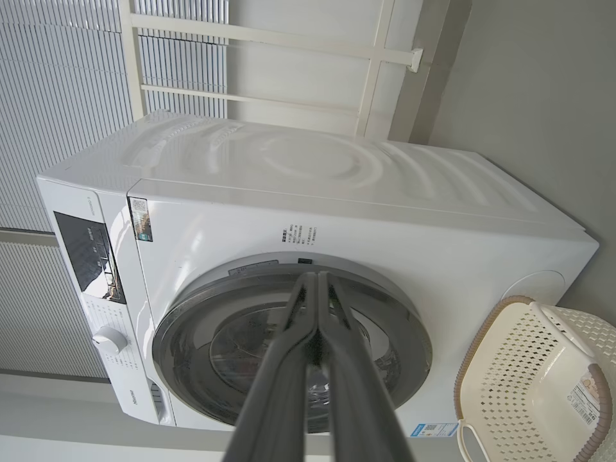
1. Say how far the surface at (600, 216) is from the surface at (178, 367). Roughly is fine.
726 mm.
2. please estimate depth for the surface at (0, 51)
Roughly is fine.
986 mm.
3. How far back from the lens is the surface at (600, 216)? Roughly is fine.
475 mm.
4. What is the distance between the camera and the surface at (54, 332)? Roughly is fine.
1668 mm.
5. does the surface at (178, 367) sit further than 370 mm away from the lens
Yes.
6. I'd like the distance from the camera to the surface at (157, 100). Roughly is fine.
1099 mm.
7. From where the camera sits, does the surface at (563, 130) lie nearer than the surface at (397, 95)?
Yes.
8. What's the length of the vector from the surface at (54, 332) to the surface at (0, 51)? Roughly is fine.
1404 mm.
